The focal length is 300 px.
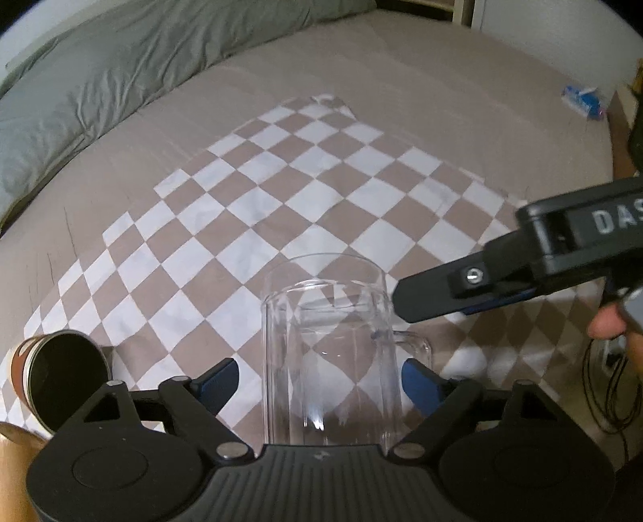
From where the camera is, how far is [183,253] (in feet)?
0.800

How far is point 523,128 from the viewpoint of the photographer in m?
0.419

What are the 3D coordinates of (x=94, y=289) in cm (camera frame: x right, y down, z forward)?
(-22.4, -0.3, 23.4)

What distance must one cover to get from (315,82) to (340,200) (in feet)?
1.466

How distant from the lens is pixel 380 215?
0.248 meters

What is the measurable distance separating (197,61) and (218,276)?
2.627 ft

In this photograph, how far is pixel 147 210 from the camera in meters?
0.274

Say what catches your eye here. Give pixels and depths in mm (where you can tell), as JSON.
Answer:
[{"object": "clear glass mug", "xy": [327, 345]}, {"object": "checkered cloth", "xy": [282, 192], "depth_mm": 267}, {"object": "grey duvet", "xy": [121, 68]}]

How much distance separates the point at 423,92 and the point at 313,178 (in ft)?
1.389

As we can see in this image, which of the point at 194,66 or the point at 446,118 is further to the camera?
the point at 194,66

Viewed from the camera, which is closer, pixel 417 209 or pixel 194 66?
pixel 417 209

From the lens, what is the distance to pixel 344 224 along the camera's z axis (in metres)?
0.245

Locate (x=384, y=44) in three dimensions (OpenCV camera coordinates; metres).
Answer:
(0.179, -0.715, 0.628)

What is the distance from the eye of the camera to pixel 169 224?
0.261 meters

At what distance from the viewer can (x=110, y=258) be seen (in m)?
0.249

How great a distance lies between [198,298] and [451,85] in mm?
663

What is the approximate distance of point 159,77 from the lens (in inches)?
22.44

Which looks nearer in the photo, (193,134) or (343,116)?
(343,116)
